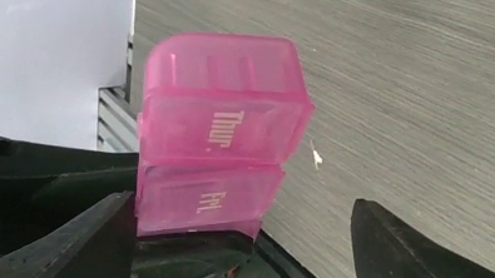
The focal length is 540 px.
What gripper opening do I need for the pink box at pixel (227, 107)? Something like 4 centimeters.
